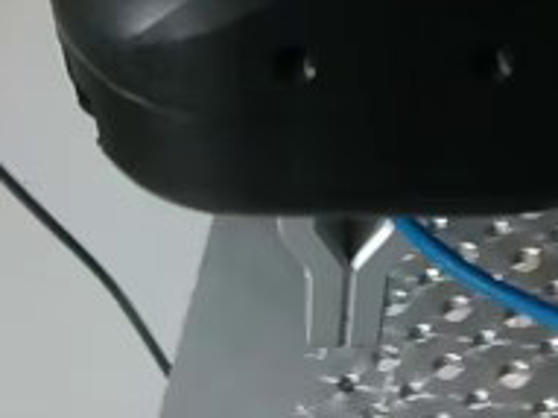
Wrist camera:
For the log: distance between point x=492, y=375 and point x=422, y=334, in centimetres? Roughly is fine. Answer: 3 centimetres
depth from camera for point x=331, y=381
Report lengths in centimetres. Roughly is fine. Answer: About 28 centimetres.
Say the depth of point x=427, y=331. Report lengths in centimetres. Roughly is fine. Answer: Estimated at 29 centimetres.
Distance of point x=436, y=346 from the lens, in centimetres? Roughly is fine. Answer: It's 28 centimetres away.
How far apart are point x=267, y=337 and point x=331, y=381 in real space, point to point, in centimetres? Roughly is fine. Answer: I get 3 centimetres.
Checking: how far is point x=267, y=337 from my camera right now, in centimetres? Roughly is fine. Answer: The camera is 30 centimetres from point x=267, y=337.
